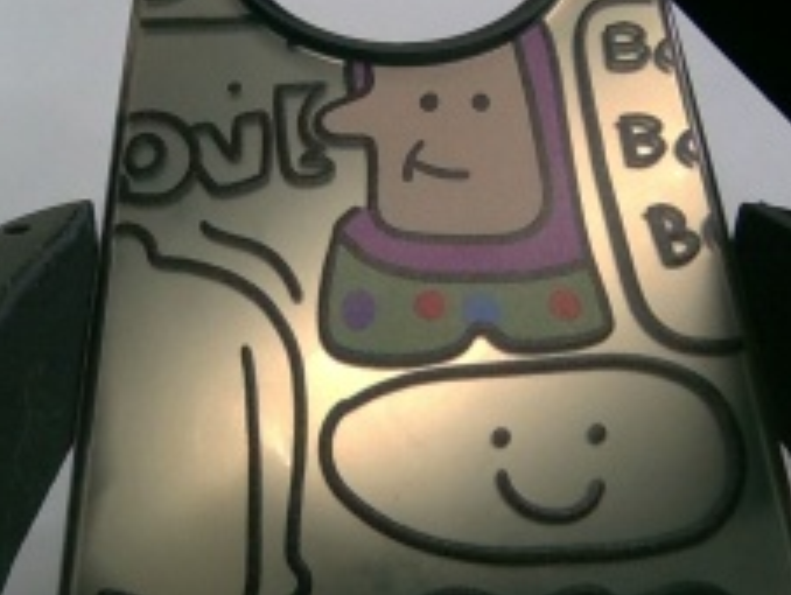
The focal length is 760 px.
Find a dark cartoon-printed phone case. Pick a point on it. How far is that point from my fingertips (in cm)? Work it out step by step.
Where the fingertips would meet: at (401, 278), depth ≈ 11.2 cm
Dark cartoon-printed phone case: at (428, 449), depth ≈ 7.8 cm
Forward = object depth − fingertip depth = 7.8 − 11.2 = -3.4 cm
Right of the fingertips ≈ 0.0 cm
Down from the fingertips ≈ 1.6 cm
Straight-line distance = √(forward² + right² + down²) = √((-3.4)² + 0.0² + 1.6²) = 3.8 cm
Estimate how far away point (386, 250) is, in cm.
8.5
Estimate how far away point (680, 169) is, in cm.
9.0
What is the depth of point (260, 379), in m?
0.078
